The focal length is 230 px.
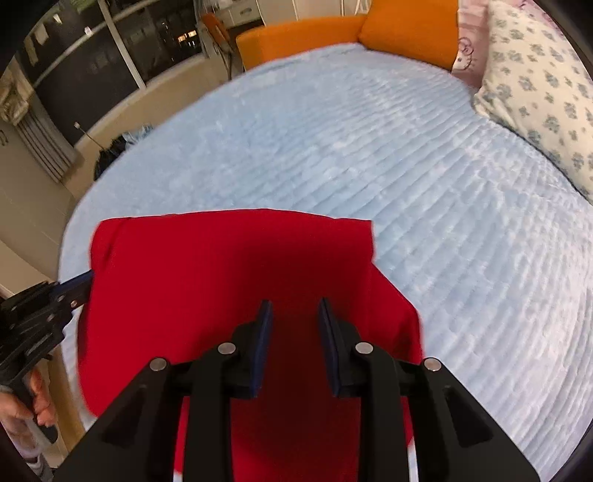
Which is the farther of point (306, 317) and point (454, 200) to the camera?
point (454, 200)

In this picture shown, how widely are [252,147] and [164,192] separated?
0.496 ft

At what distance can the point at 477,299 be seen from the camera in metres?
0.151

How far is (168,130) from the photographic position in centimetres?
40.0

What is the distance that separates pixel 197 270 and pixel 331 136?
254 millimetres

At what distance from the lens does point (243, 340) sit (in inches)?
3.16

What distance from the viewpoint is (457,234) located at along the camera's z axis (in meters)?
0.185

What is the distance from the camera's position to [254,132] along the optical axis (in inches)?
12.66

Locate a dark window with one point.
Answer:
(111, 56)

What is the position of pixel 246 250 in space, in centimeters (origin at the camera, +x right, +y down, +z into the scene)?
(-2.9, 0.2, 12.8)

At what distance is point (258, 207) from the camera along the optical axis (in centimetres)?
24.4

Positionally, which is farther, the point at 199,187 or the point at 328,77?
the point at 328,77

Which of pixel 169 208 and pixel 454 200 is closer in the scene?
pixel 454 200

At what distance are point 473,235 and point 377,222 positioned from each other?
0.353 feet

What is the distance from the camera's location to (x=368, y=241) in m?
0.137

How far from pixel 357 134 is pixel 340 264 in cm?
23.4

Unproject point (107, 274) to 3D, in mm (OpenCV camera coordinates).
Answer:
(-131, 19, 116)

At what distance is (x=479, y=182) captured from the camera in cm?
20.7
